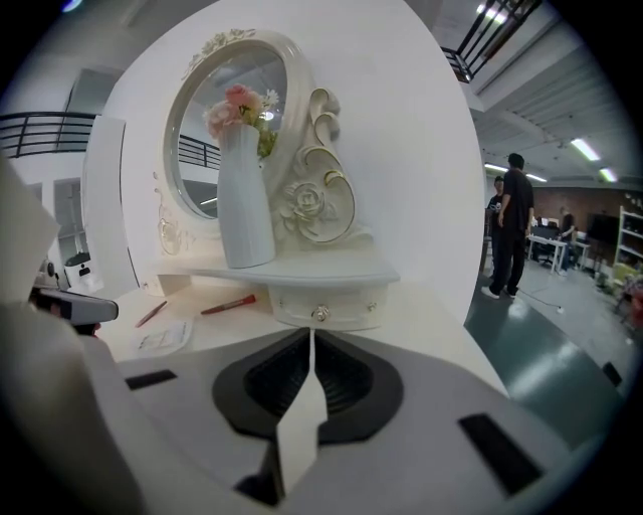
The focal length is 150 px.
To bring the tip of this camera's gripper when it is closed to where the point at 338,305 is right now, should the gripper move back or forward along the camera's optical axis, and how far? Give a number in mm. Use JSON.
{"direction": "forward", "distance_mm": 82}

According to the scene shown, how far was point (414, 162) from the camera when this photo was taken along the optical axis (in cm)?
23.3

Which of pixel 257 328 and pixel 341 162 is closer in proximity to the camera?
pixel 257 328

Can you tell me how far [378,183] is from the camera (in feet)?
0.83

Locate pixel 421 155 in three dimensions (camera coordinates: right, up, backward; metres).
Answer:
(0.201, 0.197, -0.227)

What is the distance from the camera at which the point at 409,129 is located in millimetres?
216

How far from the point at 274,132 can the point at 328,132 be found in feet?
0.51

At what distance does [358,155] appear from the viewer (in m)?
0.25

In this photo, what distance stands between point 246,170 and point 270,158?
0.08 meters

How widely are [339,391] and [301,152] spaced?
0.33 meters

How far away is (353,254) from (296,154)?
0.703 feet

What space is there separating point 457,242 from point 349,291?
0.921 feet

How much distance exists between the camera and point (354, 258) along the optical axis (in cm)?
24.4

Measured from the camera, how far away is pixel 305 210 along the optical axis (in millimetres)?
266

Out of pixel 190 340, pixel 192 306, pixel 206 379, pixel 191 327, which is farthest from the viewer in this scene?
pixel 192 306

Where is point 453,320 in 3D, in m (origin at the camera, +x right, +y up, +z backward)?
(0.217, -0.101, -0.183)

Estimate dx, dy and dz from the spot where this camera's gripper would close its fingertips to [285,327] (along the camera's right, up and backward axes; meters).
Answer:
(-0.042, -0.057, -0.115)

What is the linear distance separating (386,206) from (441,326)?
8.78 inches

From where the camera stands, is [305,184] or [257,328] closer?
[257,328]

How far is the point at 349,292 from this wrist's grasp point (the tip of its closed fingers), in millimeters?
89

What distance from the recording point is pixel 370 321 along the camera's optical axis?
193mm

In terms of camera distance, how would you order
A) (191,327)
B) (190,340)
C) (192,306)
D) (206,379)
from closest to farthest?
1. (206,379)
2. (190,340)
3. (191,327)
4. (192,306)

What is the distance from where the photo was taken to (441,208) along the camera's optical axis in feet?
0.81

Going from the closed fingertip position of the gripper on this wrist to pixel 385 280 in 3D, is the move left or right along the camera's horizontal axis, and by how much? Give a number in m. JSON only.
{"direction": "right", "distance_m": 0.084}

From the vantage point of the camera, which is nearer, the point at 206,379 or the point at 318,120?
the point at 206,379

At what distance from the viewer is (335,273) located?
18.5 cm

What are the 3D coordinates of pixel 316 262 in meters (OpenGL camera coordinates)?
(-0.001, -0.008, -0.236)
